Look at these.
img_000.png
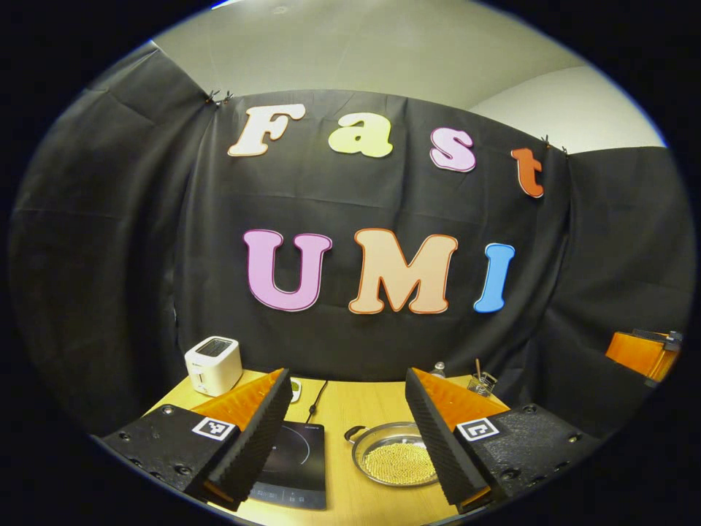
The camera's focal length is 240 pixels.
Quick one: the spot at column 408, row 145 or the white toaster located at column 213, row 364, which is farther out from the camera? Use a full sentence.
Of the white toaster located at column 213, row 364 and the spot at column 408, row 145, the one with the larger depth is the spot at column 408, row 145.
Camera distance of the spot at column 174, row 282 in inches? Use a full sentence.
From where the picture was taken, the spot at column 174, row 282 is about 28.3 inches away.
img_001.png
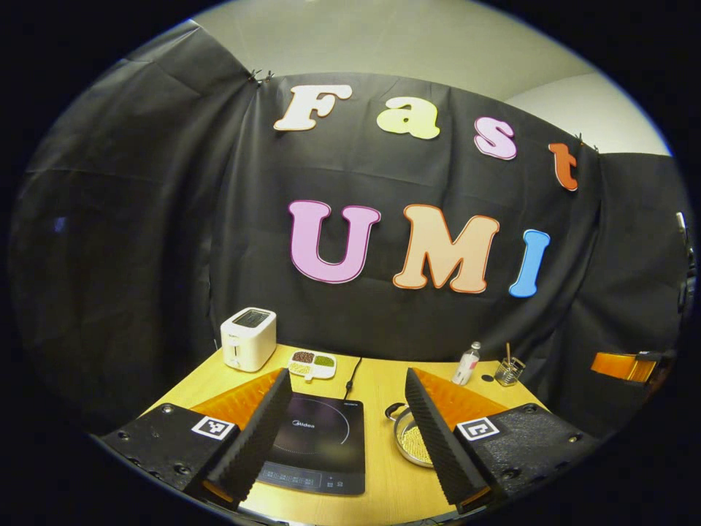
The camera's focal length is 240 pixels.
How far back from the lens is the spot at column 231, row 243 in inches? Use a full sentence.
In camera coordinates, the spot at column 231, row 243 has a depth of 30.8 inches.
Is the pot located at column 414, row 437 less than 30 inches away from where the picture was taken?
yes
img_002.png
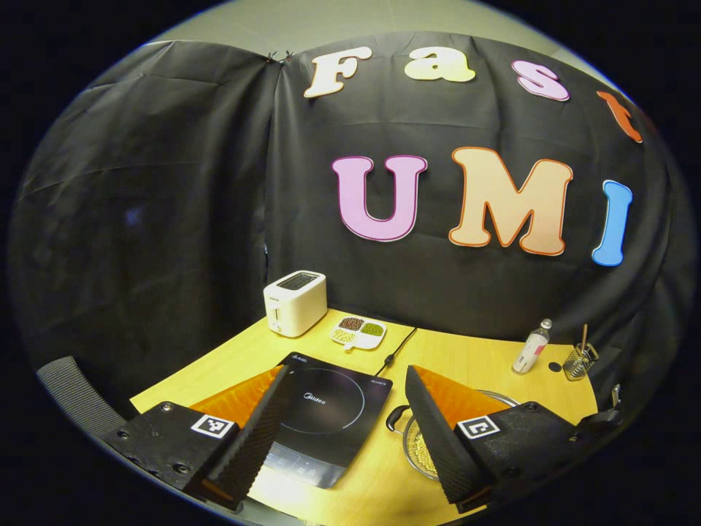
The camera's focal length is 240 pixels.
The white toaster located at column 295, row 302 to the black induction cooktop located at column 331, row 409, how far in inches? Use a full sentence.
A string stretched from the white toaster located at column 295, row 302 to the black induction cooktop located at column 331, row 409 would measure 13.8 inches.
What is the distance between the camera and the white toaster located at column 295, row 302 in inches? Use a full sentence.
Looking through the camera, the white toaster located at column 295, row 302 is about 24.8 inches away.
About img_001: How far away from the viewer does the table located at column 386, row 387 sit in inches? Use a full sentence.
The distance from the camera to the table located at column 386, row 387 is 24.4 inches.
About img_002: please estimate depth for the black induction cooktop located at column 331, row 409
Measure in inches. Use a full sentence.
The black induction cooktop located at column 331, row 409 has a depth from the camera of 14.0 inches.
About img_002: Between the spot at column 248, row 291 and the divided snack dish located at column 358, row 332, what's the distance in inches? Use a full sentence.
The direct distance between the spot at column 248, row 291 and the divided snack dish located at column 358, row 332 works out to 19.7 inches.
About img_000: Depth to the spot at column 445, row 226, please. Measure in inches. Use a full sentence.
The spot at column 445, row 226 is at a depth of 29.2 inches.
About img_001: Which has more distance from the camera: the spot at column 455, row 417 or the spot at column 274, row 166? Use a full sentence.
Of the spot at column 274, row 166 and the spot at column 455, row 417, the one sitting further away is the spot at column 274, row 166.
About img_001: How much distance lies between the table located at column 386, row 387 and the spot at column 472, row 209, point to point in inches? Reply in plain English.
Straight-line distance, the table located at column 386, row 387 to the spot at column 472, row 209: 28.2 inches.
